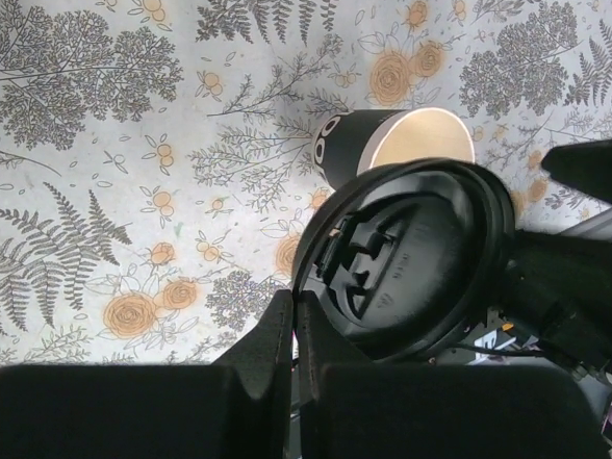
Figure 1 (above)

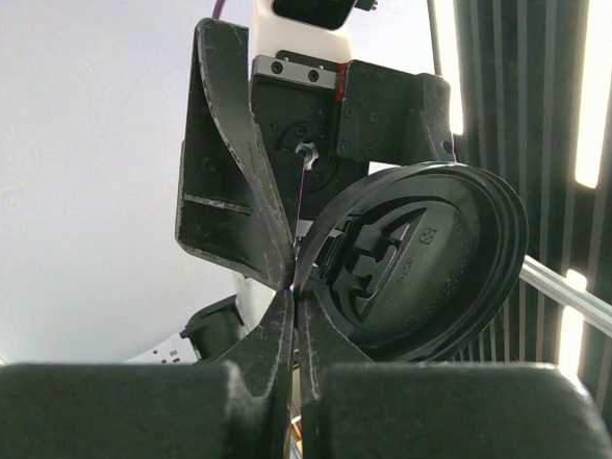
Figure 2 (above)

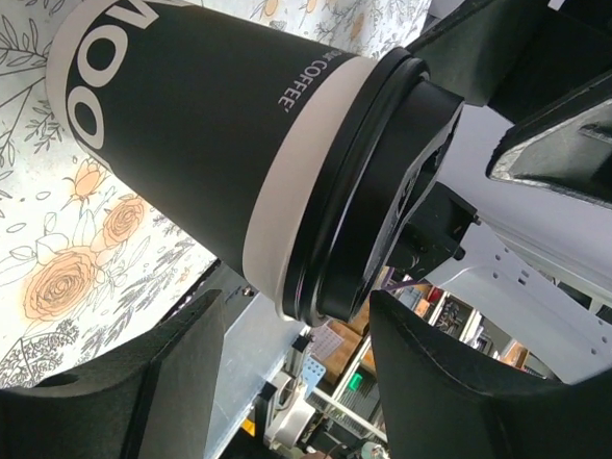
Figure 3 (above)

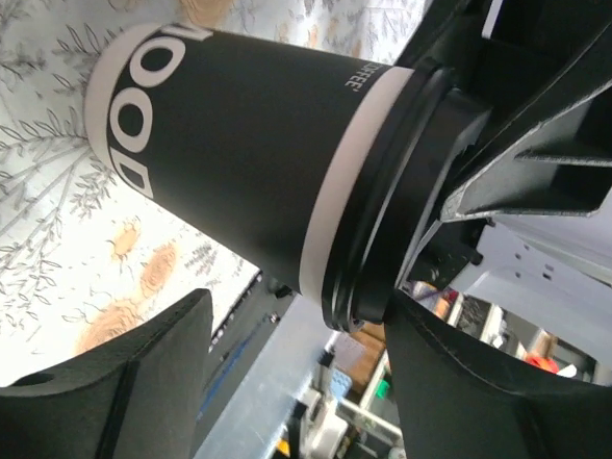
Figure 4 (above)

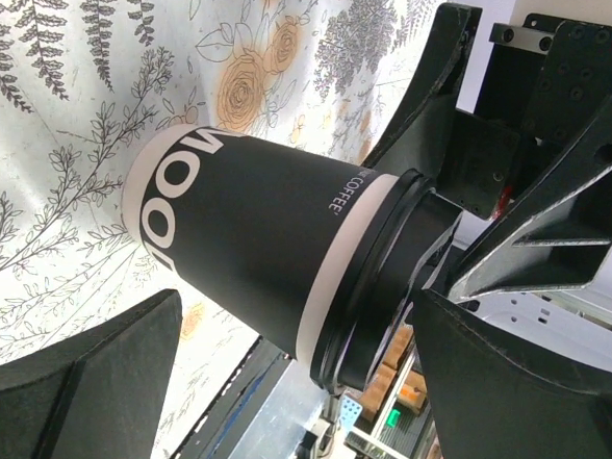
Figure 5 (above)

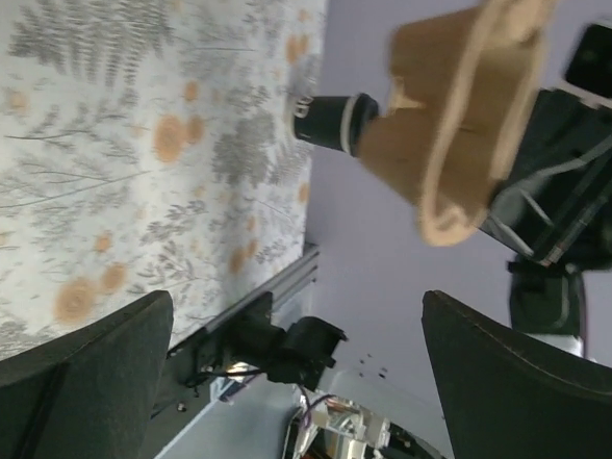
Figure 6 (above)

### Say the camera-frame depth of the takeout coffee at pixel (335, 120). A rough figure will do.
62 cm

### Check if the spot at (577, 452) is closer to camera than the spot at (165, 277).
yes

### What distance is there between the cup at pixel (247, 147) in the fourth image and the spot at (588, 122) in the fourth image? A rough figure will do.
14 cm

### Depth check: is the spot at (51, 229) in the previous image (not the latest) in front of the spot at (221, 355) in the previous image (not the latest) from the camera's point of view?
yes

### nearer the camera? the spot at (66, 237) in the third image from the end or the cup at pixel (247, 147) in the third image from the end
the cup at pixel (247, 147) in the third image from the end

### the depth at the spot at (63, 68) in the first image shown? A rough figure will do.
28 cm

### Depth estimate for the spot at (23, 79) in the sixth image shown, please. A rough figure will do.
29 cm

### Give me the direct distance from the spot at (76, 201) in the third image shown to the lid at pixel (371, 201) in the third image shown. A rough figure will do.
14 cm

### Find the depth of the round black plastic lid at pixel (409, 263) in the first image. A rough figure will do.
16 cm

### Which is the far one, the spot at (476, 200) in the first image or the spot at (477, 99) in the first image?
the spot at (477, 99) in the first image

